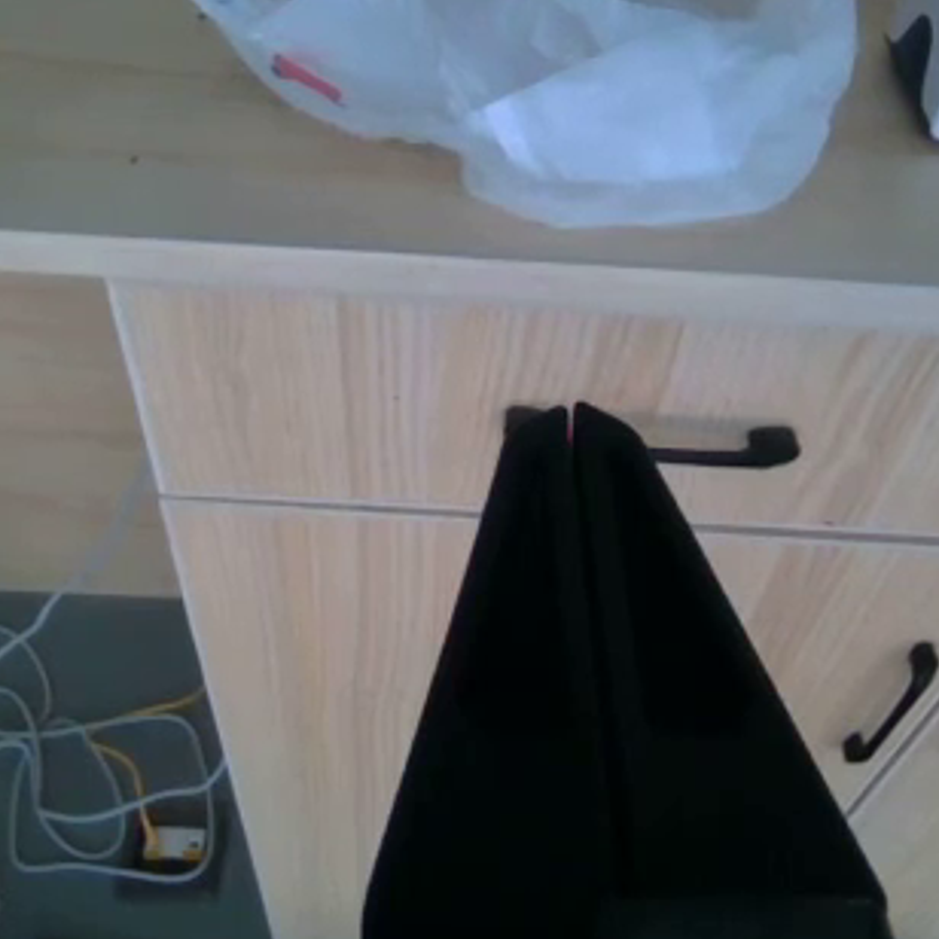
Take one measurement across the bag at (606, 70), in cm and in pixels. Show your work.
Actual span: about 22.1 cm
Edge pixels: (257, 70), (849, 70)
Span in pixels = 849 - 257 = 592 px
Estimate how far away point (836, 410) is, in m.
0.435
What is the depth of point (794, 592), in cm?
53.0
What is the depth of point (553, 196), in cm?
37.5
